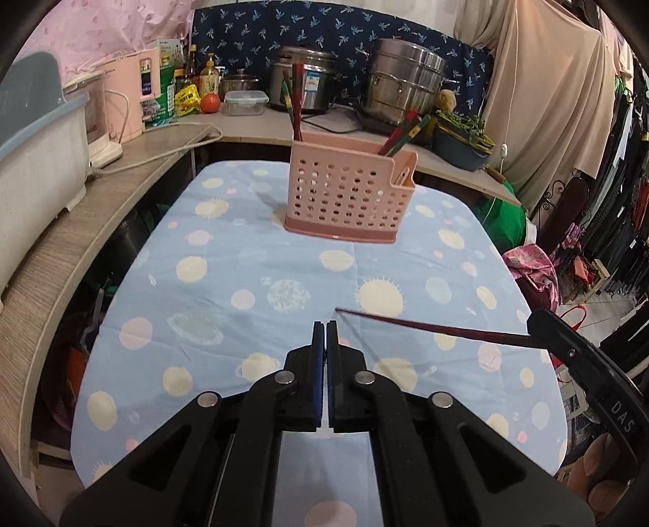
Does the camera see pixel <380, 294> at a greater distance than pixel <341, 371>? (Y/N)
Y
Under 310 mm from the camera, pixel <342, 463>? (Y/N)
Y
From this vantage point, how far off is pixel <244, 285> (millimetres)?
301 mm
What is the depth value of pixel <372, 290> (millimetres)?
330 mm
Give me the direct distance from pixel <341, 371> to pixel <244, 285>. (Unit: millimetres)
243 mm
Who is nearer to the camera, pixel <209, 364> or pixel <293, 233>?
pixel <209, 364>
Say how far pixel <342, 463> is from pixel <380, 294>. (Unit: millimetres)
216 mm
